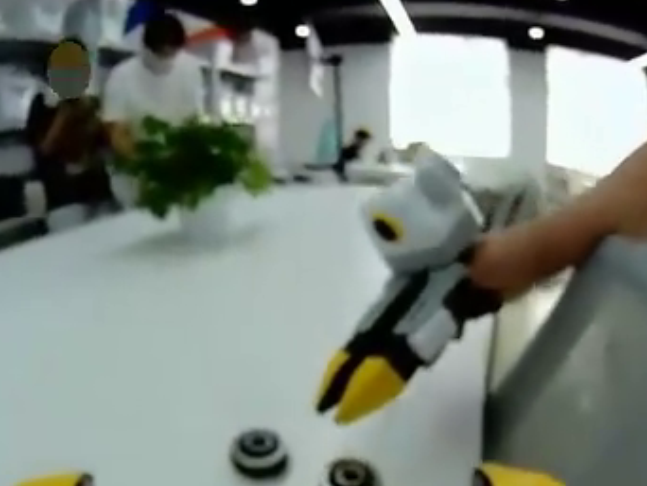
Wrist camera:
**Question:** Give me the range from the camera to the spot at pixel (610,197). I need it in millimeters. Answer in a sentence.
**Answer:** Measured from the camera, the spot at pixel (610,197) is 280 mm away.

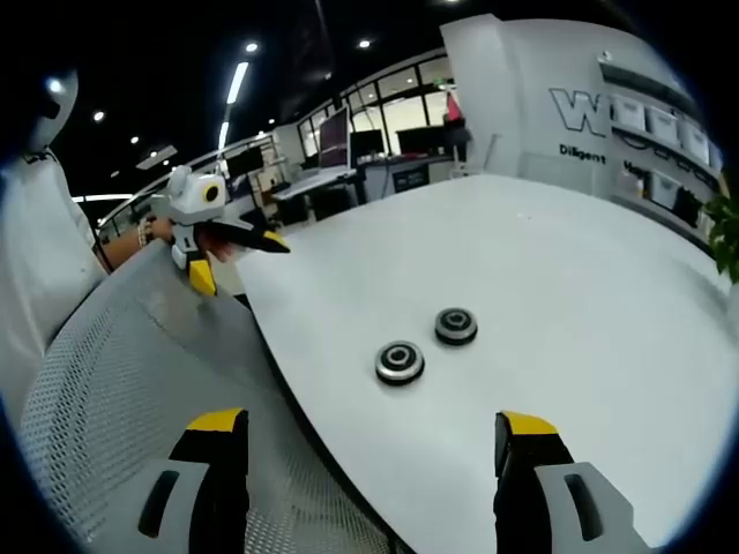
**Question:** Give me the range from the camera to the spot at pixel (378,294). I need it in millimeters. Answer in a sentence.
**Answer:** Measured from the camera, the spot at pixel (378,294) is 326 mm away.

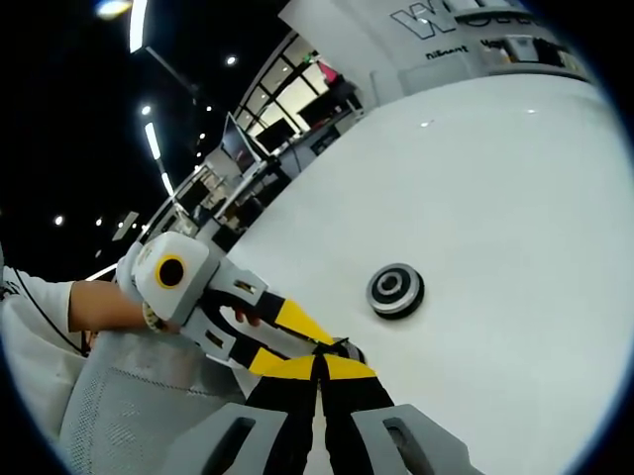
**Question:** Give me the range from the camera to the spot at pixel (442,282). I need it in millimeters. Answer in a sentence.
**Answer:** Measured from the camera, the spot at pixel (442,282) is 138 mm away.

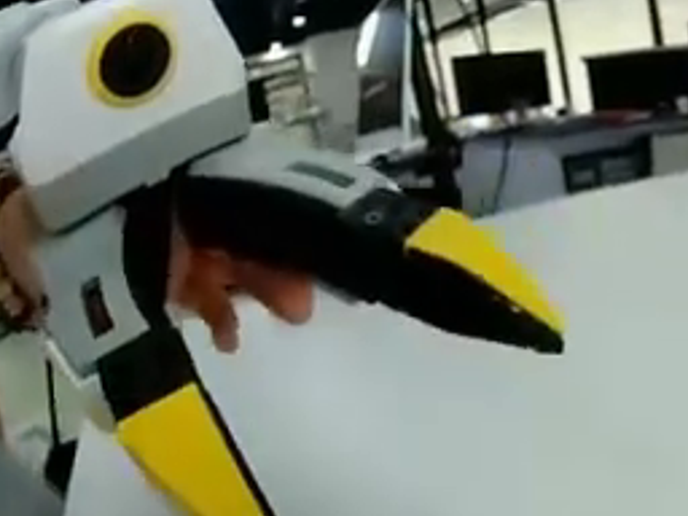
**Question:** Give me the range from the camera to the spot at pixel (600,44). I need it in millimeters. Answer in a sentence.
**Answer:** Measured from the camera, the spot at pixel (600,44) is 3224 mm away.

